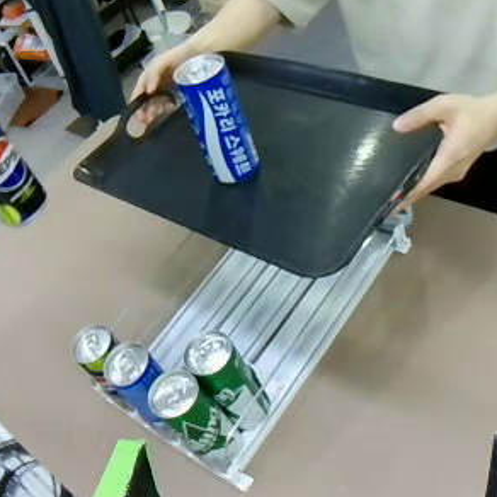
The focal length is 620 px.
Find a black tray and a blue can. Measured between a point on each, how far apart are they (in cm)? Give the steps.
Black tray: pixel (337, 167), depth: about 62.7 cm
Blue can: pixel (208, 96), depth: about 58.2 cm
Offset across the image: about 14.3 cm
Depth offset = 62.7 - 58.2 = 4.5 cm
Total distance = sqrt(offset across the image^2 + depth offset^2) = sqrt(14.3^2 + 4.5^2) = 15.0 cm
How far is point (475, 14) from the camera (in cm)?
76.2
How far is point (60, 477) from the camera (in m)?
0.69
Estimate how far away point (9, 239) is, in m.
1.02
